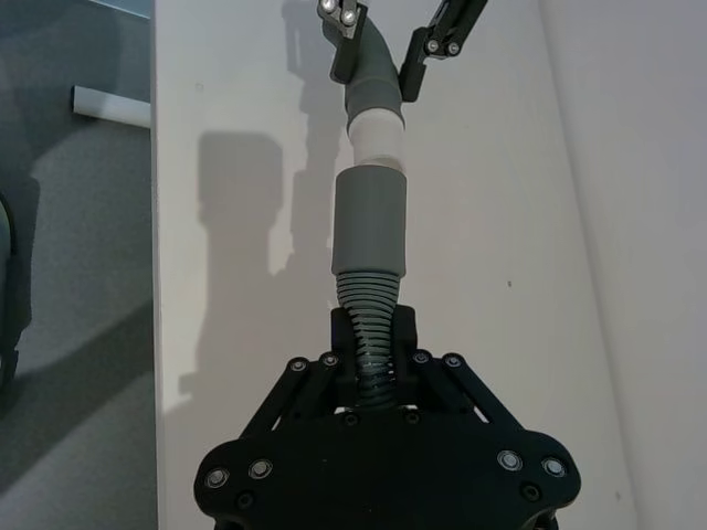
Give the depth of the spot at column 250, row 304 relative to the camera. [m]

0.281 meters, roughly.

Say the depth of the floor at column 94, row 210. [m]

I'd estimate 0.903 meters.

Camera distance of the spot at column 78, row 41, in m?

Depth: 0.956 meters.

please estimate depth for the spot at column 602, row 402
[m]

Depth: 0.449 meters.

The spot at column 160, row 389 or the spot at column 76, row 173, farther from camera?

Looks like the spot at column 76, row 173.

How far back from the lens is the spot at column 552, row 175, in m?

About 0.494 meters from the camera.

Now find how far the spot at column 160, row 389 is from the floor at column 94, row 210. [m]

Best guess: 0.818 meters.

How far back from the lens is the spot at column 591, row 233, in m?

Roughly 0.522 meters from the viewpoint.

